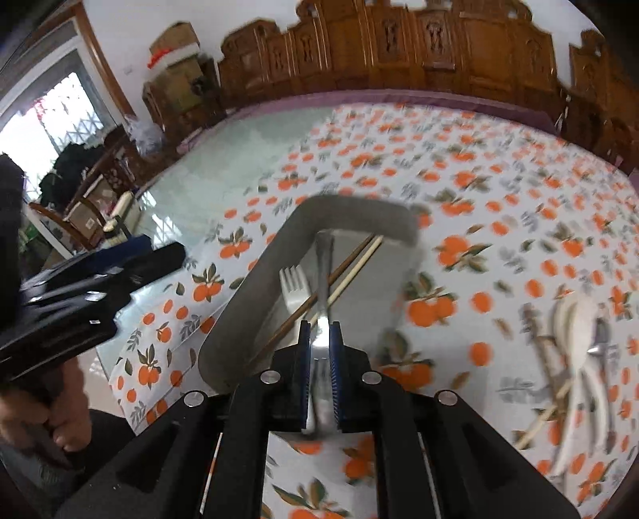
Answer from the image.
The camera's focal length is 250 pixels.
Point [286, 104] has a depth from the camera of 113.6cm.
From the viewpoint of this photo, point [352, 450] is 14.9cm away.
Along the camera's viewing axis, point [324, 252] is 26.8cm out.
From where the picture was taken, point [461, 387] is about 15.4cm away.
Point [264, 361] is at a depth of 21.2cm.
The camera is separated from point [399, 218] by 21.8cm.
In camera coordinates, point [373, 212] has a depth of 23.6cm.
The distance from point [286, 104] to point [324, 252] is 125.9cm.
